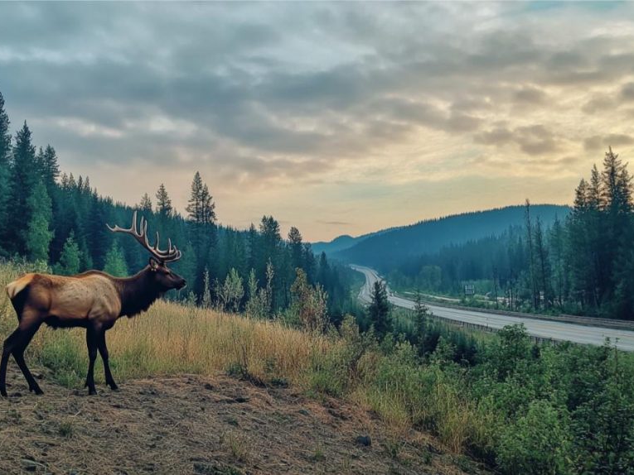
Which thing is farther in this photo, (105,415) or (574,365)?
(574,365)

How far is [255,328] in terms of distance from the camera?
33.6ft

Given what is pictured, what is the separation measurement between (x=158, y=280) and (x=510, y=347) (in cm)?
1079

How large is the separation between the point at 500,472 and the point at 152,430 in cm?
469

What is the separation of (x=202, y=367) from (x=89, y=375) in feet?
8.77

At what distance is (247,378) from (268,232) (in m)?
63.6

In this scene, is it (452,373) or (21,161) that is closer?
(452,373)

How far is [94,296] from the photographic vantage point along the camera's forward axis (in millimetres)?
6341

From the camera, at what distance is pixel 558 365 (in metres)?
12.6

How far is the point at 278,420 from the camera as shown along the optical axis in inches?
254

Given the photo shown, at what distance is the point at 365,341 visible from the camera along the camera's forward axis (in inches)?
394

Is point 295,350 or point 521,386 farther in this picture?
point 521,386

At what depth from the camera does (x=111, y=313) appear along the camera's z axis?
21.4 ft

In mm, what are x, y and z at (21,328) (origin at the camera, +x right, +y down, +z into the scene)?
(-3462, 1065, 5525)

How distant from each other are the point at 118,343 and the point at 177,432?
4124mm

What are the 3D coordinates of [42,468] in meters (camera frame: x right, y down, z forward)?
(-2.22, 1.87, 3.81)

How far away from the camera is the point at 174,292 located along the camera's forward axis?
45917 mm

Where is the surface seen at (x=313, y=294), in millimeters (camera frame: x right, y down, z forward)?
(-87, 1308, 11098)

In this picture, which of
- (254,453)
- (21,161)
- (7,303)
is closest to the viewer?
(254,453)

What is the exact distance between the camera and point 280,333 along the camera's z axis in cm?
1001

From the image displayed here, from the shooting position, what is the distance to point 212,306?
13507 mm

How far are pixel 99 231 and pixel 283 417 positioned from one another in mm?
64178

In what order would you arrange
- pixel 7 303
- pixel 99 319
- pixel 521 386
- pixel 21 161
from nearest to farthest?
1. pixel 99 319
2. pixel 7 303
3. pixel 521 386
4. pixel 21 161
